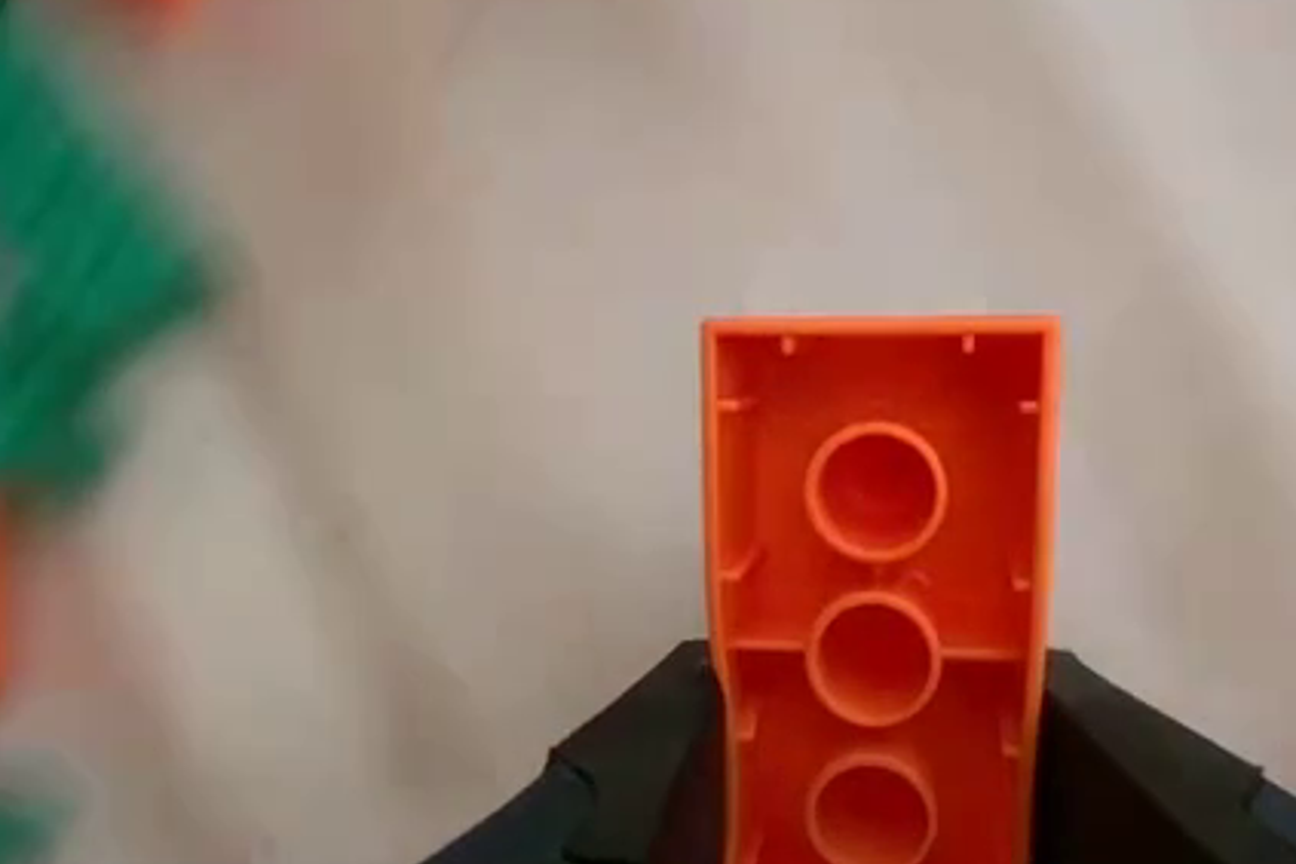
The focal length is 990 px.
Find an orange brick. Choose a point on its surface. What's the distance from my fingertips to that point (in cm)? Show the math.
Where the fingertips would meet: at (888, 676), depth ~ 10.9 cm
Orange brick: at (880, 681), depth ~ 9.4 cm
Forward = object depth - fingertip depth = 9.4 - 10.9 = -1.5 cm
Right of the fingertips ~ -0.2 cm
Down from the fingertips ~ -0.2 cm
Distance = sqrt(forward**2 + right**2 + down**2) = sqrt((-1.5)**2 + (-0.2)**2 + (-0.2)**2) = 1.5 cm
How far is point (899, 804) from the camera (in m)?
0.097
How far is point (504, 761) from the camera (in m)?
0.197
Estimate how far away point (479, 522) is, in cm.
20.1
